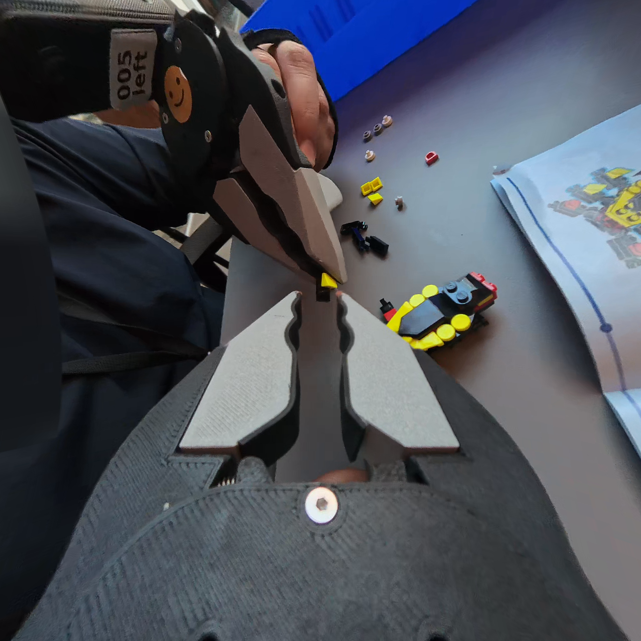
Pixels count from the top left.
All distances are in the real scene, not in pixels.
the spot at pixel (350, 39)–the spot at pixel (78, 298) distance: 34.8cm
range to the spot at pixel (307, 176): 14.0cm
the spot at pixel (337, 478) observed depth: 15.1cm
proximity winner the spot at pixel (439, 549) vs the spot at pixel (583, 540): the spot at pixel (439, 549)
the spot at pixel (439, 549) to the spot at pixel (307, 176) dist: 15.1cm
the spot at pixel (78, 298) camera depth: 24.6cm
